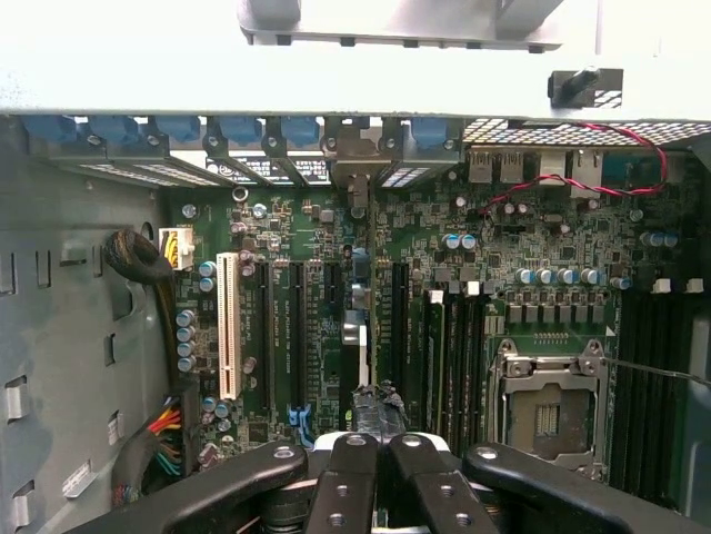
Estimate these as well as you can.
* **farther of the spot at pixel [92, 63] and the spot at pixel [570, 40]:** spot at pixel [570, 40]
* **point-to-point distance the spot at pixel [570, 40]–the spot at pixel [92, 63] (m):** 0.277
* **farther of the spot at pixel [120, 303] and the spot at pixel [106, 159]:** spot at pixel [120, 303]
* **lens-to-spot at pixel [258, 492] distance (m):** 0.088
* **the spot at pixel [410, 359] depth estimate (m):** 0.270
